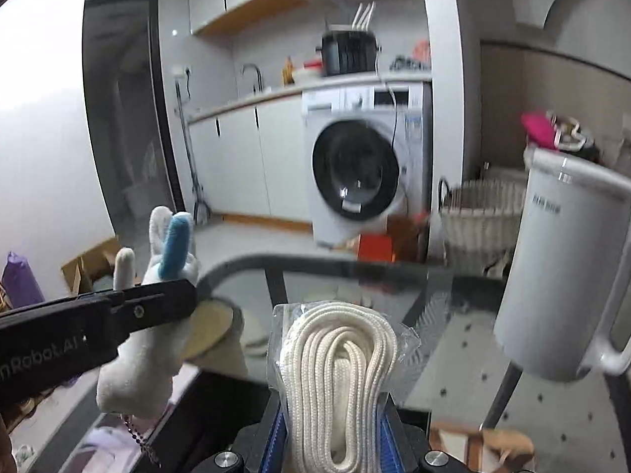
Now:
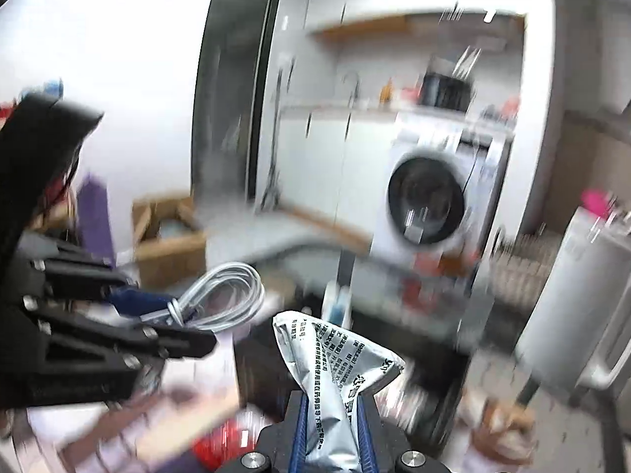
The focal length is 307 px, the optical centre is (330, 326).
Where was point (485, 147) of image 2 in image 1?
[403, 94]
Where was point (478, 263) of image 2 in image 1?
[428, 219]
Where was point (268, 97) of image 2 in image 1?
[171, 114]
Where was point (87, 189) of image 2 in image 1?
[10, 270]
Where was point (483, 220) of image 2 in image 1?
[422, 172]
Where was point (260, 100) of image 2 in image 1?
[165, 119]
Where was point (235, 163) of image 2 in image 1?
[157, 190]
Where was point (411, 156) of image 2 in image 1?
[327, 125]
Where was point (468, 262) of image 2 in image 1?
[417, 221]
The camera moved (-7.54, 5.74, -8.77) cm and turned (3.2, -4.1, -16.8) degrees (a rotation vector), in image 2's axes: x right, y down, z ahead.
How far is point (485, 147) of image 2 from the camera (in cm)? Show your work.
Same point in image 1: (403, 94)
Lens distortion: too large to triangulate
Estimated depth ≈ 103.1 cm
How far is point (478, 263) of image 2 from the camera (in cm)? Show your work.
Same point in image 1: (428, 219)
Lens distortion: too large to triangulate
Estimated depth ≈ 126.9 cm
